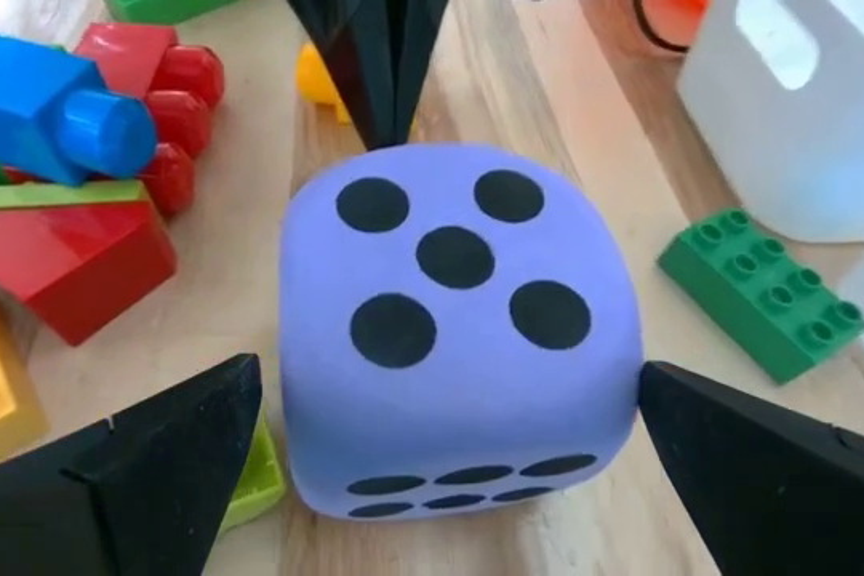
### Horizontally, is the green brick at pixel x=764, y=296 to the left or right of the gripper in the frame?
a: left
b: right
b

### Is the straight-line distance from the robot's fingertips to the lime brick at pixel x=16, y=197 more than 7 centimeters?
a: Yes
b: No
a

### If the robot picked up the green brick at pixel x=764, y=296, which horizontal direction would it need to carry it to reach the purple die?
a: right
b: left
b

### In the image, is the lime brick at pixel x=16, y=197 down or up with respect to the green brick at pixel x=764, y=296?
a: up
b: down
a

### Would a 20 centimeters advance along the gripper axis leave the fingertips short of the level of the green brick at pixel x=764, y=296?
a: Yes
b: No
b

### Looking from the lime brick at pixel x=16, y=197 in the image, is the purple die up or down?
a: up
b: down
b

